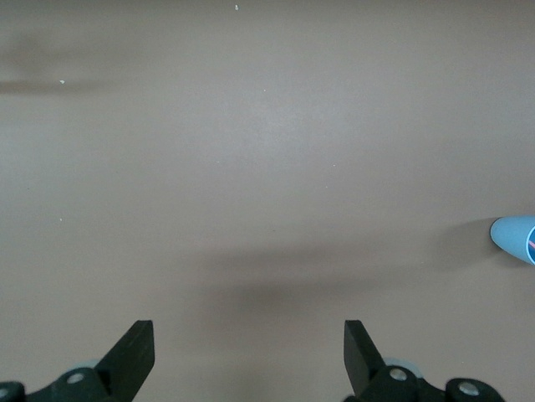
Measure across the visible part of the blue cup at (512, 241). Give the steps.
Actual size ≈ 6.4 cm
Edge pixels: (512, 216), (512, 255)
Size in pixels = 255 − 216 = 39 px
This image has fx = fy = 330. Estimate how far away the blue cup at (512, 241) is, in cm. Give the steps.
Distance = focal length × actual size ÷ size in pixels = 330 × 6.4 ÷ 39 = 54.2 cm
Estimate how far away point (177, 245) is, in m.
0.58
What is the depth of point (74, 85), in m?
0.56
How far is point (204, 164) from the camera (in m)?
0.57
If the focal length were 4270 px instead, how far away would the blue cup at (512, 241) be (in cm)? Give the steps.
Distance = focal length × actual size ÷ size in pixels = 4270 × 6.4 ÷ 39 = 700.7 cm
